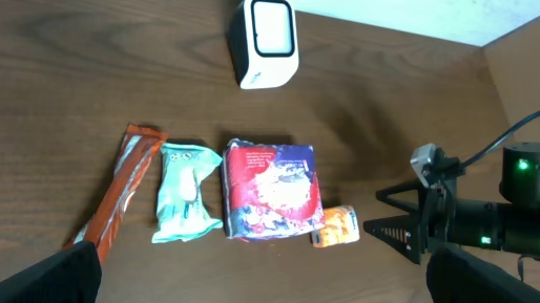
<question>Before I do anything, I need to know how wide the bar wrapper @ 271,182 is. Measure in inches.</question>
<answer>5.1 in</answer>
